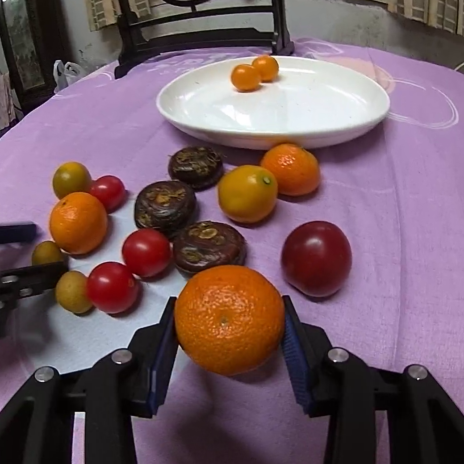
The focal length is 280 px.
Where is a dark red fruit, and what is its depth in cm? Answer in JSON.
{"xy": [315, 260], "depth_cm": 12.7}
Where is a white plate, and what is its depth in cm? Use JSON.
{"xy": [315, 105], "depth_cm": 28.0}
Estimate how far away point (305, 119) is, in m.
0.258
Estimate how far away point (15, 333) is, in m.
0.143
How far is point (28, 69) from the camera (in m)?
1.133
